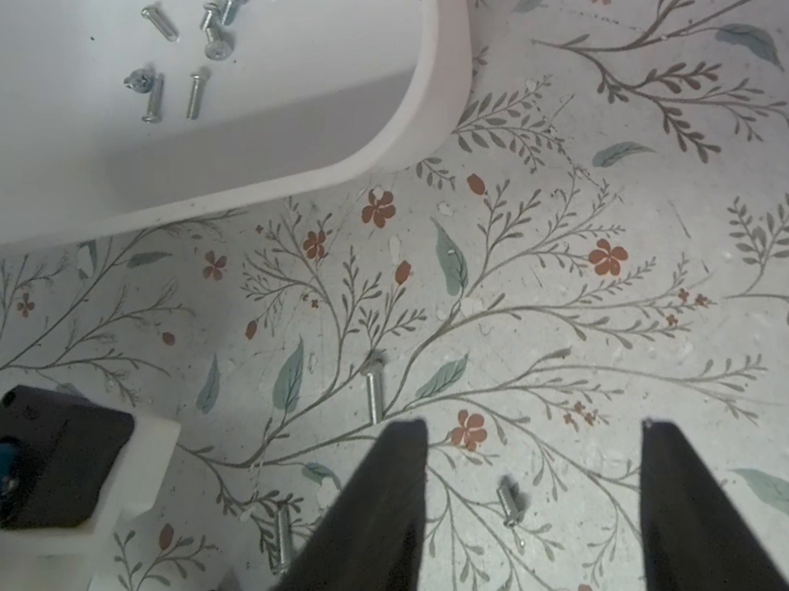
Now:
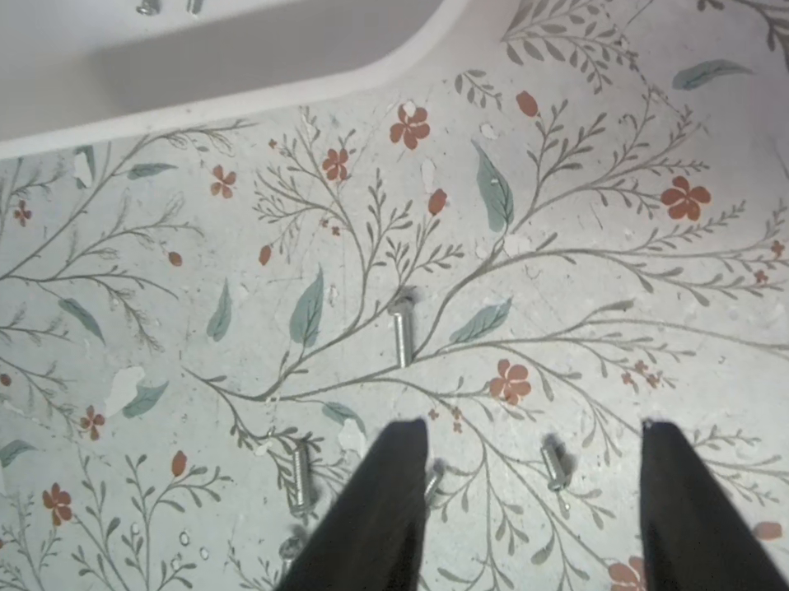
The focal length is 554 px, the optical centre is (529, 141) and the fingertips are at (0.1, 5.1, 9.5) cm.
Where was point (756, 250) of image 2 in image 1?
[667, 298]
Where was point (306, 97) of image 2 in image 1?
[292, 188]
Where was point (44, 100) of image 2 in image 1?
[61, 197]
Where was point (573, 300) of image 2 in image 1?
[520, 351]
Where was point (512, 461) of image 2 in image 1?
[472, 504]
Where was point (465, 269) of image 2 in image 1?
[428, 331]
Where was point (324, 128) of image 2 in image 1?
[305, 213]
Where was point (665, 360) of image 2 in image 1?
[599, 400]
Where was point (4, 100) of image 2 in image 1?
[23, 201]
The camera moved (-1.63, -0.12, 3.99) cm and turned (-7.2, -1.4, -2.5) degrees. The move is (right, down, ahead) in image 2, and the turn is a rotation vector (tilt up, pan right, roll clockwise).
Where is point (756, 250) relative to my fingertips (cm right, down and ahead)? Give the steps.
Same point in image 1: (667, 298)
Lens distortion: small
Corrected for the turn = (667, 298) rotated by (7.2, 1.4, 2.5) degrees = (672, 232)
Shift in x = 672 - 756 = -84 px
Pixels from centre = 672 - 529 = 143 px
Depth = (focal length × move right - pixels from centre × move ahead) / shift = (554 × (-1.63) - 143 × 3.99) / (-84) = (-903.02 - 570.57) / (-84) = -1473.59 / (-84) = 17.5 cm
Right of the camera ≈ 7.2 cm
Down from the camera ≈ 3.2 cm
Offset = (right, down, depth) - fingertips = (7.2, 3.2, 17.5) - (0.1, 5.1, 9.5) = (7.1, -1.9, 8.0) cm
Between the fingers? no
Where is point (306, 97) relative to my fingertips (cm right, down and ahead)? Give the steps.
Same point in image 1: (292, 188)
Lens distortion: small, but non-square pixels can throw off triangulation
Estimated depth ≈ 14.9 cm
Right of the camera = (x - centre x) × depth / focal length = (306 - 529) × 14.9 / 554 = -6.0 cm
Down from the camera = (y - centre y) × depth / focal length = (97 - 141) × 14.9 / 554 = -1.2 cm
Offset = (right, down, depth) - fingertips = (-6.0, -1.2, 14.9) - (0.1, 5.1, 9.5) = (-6.1, -6.3, 5.4) cm
Between the fingers? no
